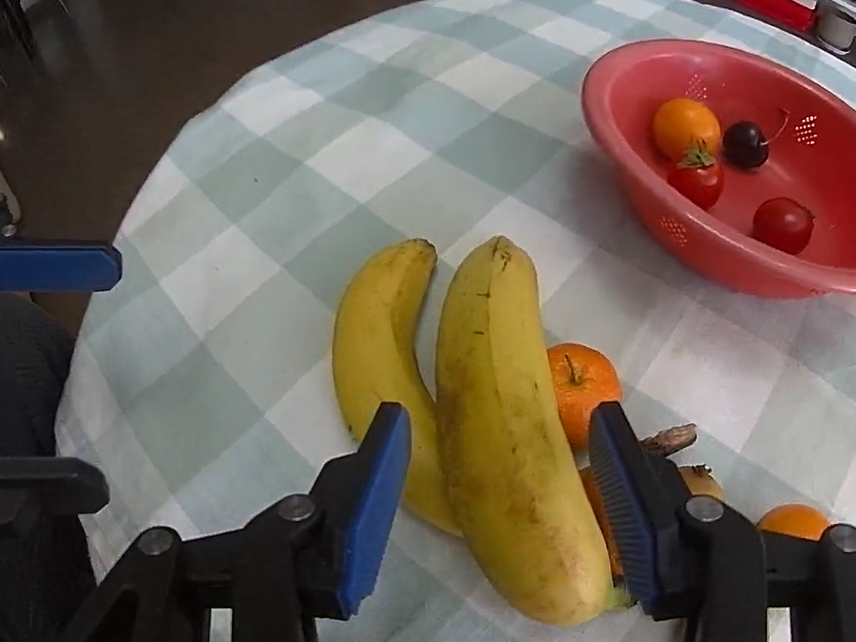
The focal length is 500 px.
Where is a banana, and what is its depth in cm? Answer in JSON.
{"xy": [520, 507], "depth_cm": 11.2}
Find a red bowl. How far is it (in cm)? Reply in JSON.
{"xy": [831, 159], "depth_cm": 25.2}
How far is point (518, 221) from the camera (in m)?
0.247
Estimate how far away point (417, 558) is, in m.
0.156
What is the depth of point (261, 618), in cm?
5.1
